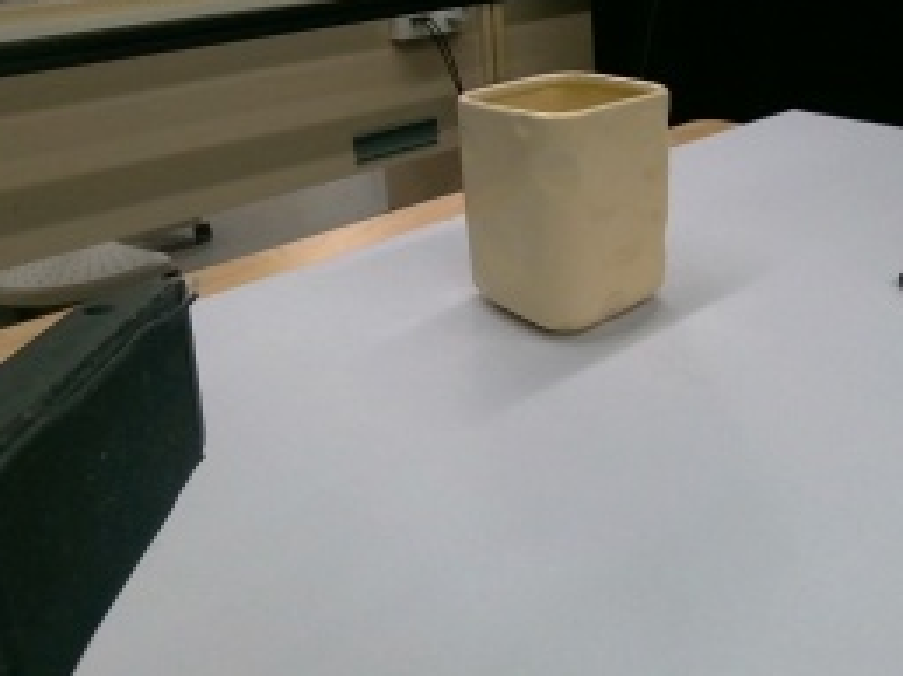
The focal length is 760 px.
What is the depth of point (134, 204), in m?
1.408
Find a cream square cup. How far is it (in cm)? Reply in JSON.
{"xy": [565, 131], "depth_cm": 31.9}
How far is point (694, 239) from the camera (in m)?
0.461
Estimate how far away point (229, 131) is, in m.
1.467
